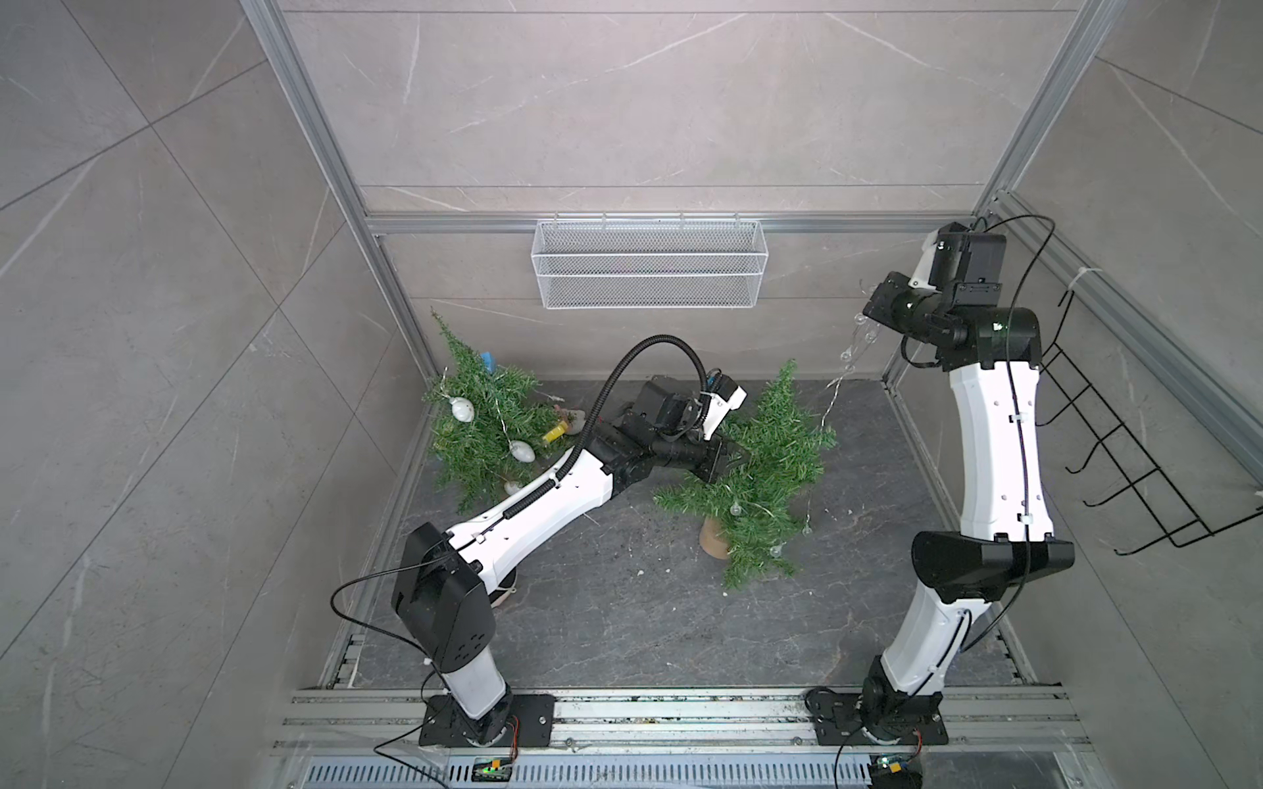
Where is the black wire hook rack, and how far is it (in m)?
(1106, 435), 0.696 m
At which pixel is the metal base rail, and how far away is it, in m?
(1039, 720), 0.768 m
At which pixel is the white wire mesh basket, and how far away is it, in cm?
(587, 273), 89.9 cm
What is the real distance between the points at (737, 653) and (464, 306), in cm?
91.6
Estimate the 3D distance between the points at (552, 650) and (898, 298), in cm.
76.8
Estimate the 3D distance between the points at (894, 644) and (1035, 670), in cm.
41.1
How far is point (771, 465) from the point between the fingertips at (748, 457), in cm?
4.1
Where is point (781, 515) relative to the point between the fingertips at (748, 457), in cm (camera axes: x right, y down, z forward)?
3.8, 8.1, -4.1
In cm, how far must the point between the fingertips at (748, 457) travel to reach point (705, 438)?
10.4
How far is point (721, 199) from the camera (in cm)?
92.0
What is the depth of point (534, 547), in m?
0.508
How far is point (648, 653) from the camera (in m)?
0.819
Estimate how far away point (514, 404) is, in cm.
76.9
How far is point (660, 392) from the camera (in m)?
0.582
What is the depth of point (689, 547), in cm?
94.1
